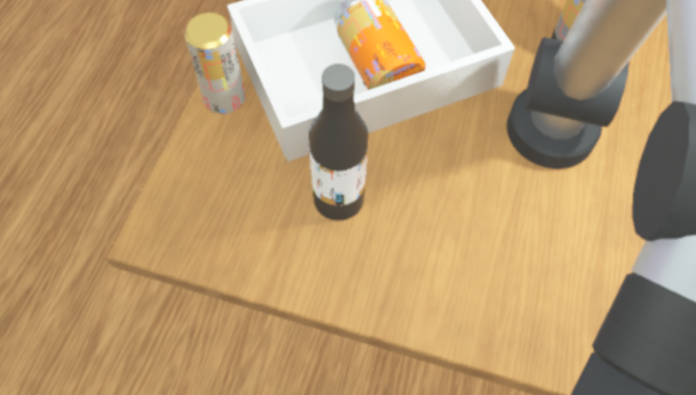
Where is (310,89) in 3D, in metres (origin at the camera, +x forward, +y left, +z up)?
(0.865, 0.048, 0.140)

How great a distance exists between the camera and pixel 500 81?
863 mm

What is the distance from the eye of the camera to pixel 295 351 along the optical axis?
4.862 ft

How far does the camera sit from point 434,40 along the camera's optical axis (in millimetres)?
905

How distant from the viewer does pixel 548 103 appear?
2.393ft

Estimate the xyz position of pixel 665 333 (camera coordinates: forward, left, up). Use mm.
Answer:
(367, -171, -73)

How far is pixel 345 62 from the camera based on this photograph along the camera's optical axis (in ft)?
2.905

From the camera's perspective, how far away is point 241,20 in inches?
32.44

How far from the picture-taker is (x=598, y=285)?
29.45 inches

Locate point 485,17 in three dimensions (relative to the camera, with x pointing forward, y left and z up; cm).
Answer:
(83.0, -17.2, 22.5)

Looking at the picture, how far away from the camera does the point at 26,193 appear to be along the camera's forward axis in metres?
1.653

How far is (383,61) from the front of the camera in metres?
0.793
